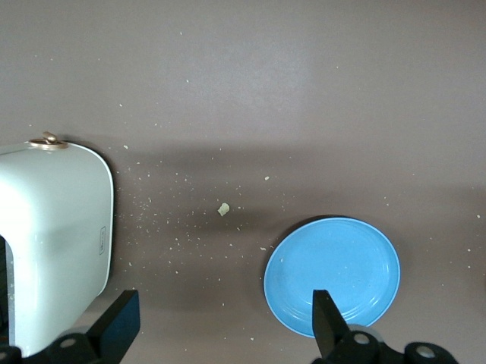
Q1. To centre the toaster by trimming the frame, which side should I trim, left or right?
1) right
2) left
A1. 1) right

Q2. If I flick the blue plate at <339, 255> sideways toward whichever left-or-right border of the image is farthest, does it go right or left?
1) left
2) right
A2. 1) left

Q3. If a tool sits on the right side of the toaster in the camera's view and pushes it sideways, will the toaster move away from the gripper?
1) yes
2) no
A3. 1) yes

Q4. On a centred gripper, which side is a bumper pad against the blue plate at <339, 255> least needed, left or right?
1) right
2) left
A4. 2) left

